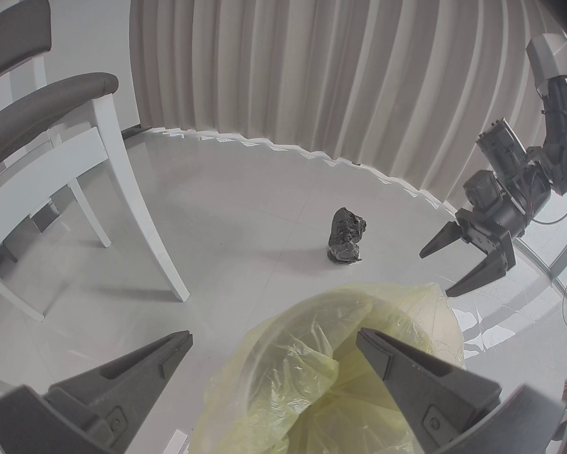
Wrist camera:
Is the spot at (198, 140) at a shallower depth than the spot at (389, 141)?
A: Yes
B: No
B

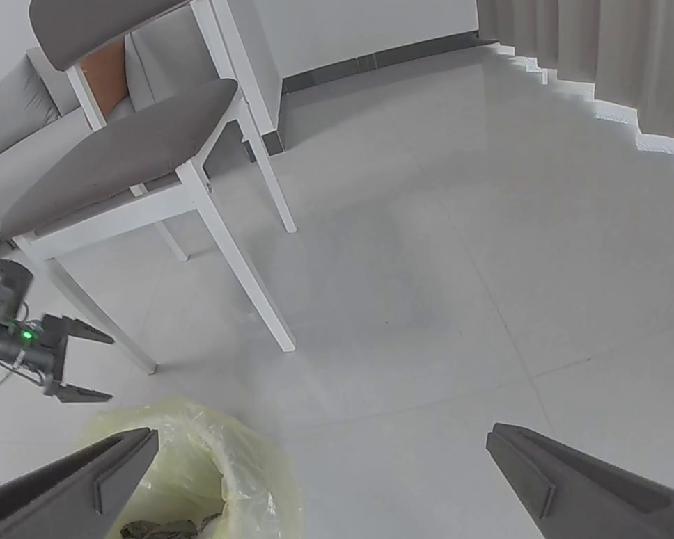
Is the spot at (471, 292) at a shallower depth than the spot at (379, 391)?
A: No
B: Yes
A

